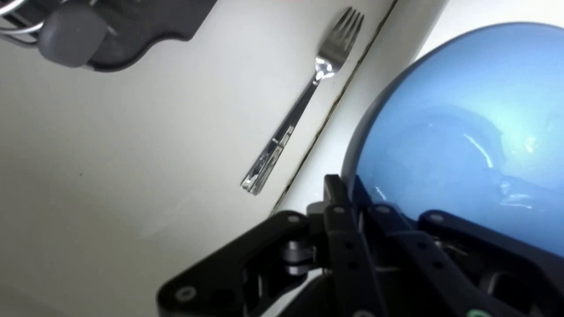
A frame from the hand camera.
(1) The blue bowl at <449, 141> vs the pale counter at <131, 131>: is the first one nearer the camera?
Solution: yes
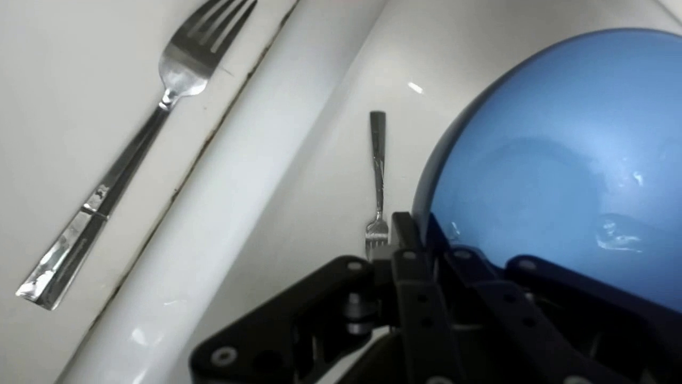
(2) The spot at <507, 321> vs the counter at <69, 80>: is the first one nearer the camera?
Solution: yes
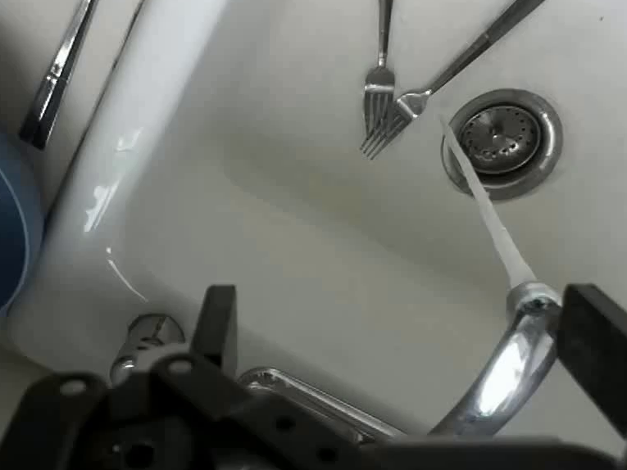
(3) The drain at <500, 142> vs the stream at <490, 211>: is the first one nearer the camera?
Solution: no
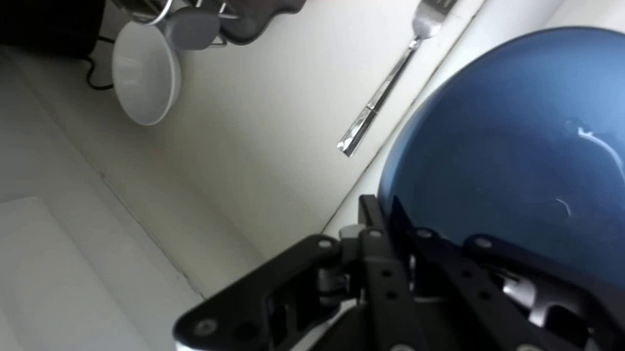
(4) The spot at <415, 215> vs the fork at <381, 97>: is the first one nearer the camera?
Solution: yes
